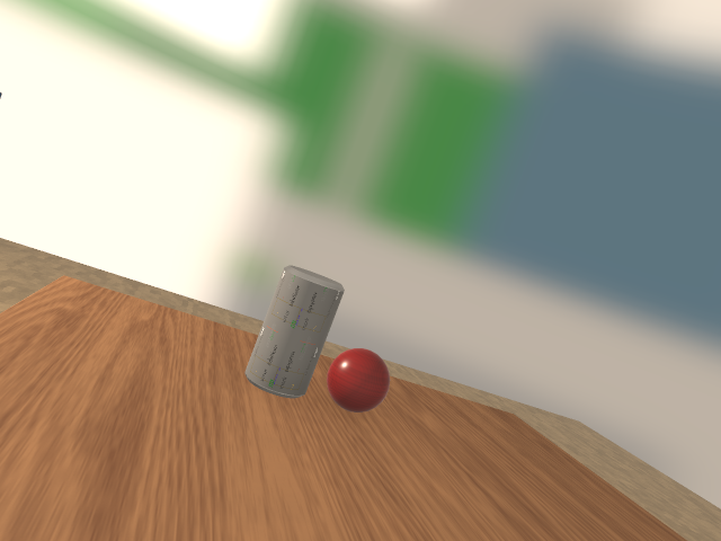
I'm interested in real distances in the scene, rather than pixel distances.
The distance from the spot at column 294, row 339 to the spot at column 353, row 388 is 3 inches.
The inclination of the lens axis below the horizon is 2°.
